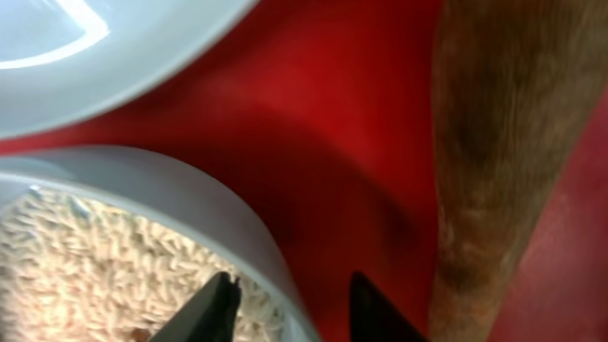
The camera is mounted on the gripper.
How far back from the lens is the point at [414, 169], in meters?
0.105m.
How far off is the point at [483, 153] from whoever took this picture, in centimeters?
7.6cm.
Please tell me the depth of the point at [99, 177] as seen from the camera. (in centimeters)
8.1cm.
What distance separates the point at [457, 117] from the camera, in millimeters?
77mm.
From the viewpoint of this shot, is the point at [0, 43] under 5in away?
Yes.
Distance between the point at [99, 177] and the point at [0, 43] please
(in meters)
0.041m.
